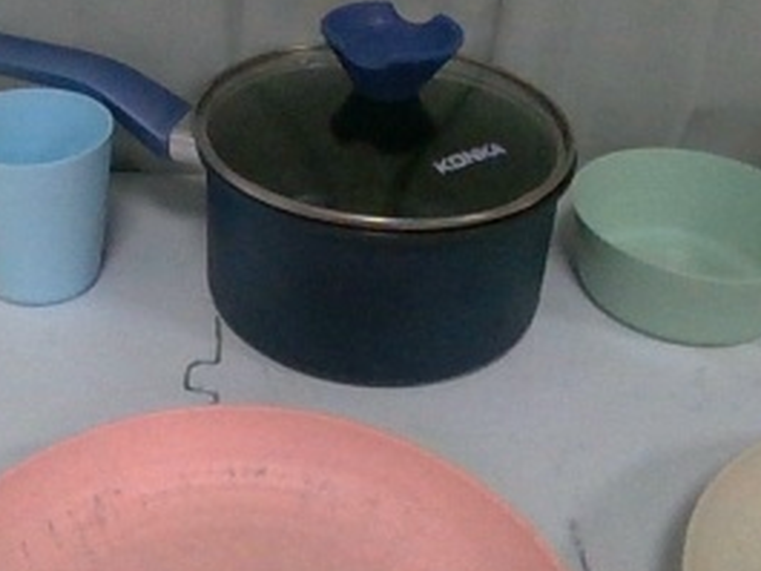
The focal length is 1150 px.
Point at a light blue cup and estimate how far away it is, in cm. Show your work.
Pixel: (27, 236)
Edges: (17, 90), (74, 294)
Span in the image = sqrt((74 - 17)^2 + (294 - 90)^2) = 212 px
Real span ≈ 10.3 cm
Depth = focal length * real span / span in the image = 1150 * 10.3 / 212 = 55.9 cm
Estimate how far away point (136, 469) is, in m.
0.437
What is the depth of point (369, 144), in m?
0.498
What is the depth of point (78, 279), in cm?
55.5
